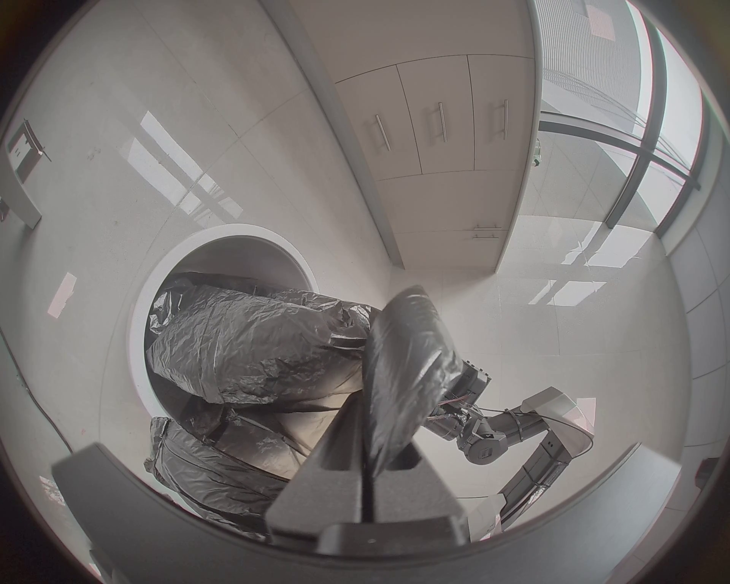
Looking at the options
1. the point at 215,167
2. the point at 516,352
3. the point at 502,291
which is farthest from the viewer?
the point at 502,291

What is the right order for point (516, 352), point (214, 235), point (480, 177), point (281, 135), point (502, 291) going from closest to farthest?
1. point (214, 235)
2. point (281, 135)
3. point (480, 177)
4. point (516, 352)
5. point (502, 291)

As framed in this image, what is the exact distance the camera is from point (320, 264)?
0.691 meters

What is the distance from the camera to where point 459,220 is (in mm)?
940

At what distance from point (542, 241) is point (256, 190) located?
6.054 feet

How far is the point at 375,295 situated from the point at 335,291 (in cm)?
48.1

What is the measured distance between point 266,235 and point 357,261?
79.3cm

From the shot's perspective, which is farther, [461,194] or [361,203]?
[361,203]

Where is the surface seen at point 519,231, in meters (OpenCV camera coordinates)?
(1.252, -0.491, 1.296)

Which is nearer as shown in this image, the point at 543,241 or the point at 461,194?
the point at 461,194

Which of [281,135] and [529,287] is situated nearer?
[281,135]

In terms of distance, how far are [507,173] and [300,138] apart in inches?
31.89

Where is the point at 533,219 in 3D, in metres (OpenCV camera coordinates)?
(1.444, -0.626, 1.296)

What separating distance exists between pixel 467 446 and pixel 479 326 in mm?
1061

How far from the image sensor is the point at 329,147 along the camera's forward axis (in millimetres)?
685

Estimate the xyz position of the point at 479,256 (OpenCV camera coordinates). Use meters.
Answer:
(0.739, -0.235, 1.146)

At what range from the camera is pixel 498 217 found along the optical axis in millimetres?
844

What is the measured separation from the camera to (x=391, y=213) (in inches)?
39.99

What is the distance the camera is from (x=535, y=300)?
1.046 meters

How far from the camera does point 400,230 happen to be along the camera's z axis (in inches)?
44.25

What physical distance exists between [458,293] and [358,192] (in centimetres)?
91.1

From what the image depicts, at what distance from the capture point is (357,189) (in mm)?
934

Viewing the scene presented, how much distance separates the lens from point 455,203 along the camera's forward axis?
85.1 centimetres
